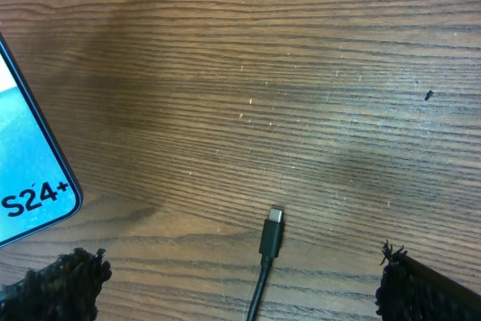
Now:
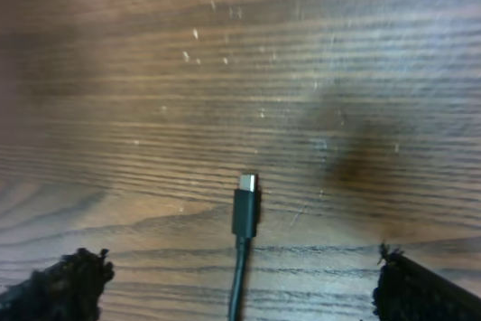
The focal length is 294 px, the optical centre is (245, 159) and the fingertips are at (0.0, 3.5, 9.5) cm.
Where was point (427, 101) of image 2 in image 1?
[412, 174]
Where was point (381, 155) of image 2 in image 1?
[377, 208]
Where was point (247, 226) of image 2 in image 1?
[272, 248]
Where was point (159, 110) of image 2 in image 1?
[213, 151]
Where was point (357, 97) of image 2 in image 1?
[363, 164]
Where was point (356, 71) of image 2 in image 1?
[365, 146]
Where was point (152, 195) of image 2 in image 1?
[195, 216]
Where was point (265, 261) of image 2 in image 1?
[281, 279]
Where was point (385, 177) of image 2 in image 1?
[379, 224]
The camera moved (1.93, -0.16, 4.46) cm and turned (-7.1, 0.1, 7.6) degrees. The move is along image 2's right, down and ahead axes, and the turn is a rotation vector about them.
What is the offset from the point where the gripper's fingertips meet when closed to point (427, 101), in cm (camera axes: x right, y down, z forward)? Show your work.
Same point in image 1: (412, 174)
Lens distortion: small
Without the rotation = (412, 174) rotated by (7.1, -0.1, -7.6) degrees = (410, 115)
Shift in x = 410 − 427 = -17 px
Pixels from centre = 410 − 245 = 165 px
Depth = (focal length × move right − pixels from centre × move ahead) ÷ shift = (294 × 1.93 − 165 × 4.46) ÷ (-17) = (567.42 − 735.9) ÷ (-17) = -168.48 ÷ (-17) = 9.9 cm
Right of the camera = (x − centre x) × depth ÷ focal length = (427 − 245) × 9.9 ÷ 294 = 6.1 cm
Down from the camera = (y − centre y) × depth ÷ focal length = (101 − 159) × 9.9 ÷ 294 = -2.0 cm
From the fingertips = (right, down, depth) − fingertips = (6.1, -2.0, 9.9) − (0.0, 3.5, 9.5) = (6.1, -5.5, 0.4) cm
Between the fingers? no
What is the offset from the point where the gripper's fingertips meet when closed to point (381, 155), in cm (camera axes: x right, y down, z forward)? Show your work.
Same point in image 1: (377, 208)
Lens distortion: small
Without the rotation = (377, 208) rotated by (7.1, -0.1, -7.6) degrees = (378, 154)
Shift in x = 378 − 381 = -3 px, too small to triangulate
Depth ≈ 11.3 cm
Right of the camera = (x − centre x) × depth ÷ focal length = (381 − 245) × 11.3 ÷ 294 = 5.2 cm
Down from the camera = (y − centre y) × depth ÷ focal length = (155 − 159) × 11.3 ÷ 294 = -0.2 cm
From the fingertips = (right, down, depth) − fingertips = (5.2, -0.2, 11.3) − (0.0, 3.5, 9.5) = (5.2, -3.7, 1.8) cm
Between the fingers? no
